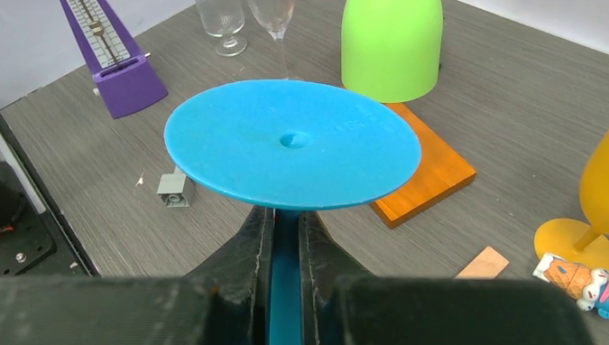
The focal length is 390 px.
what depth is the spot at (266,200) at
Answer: Approximately 0.090 m.
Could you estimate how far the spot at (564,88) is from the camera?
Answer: Roughly 0.539 m from the viewpoint.
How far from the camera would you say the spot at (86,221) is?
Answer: Somewhere near 0.484 m.
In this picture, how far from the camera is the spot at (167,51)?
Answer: About 0.688 m from the camera.
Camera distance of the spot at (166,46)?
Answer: Depth: 0.699 m.
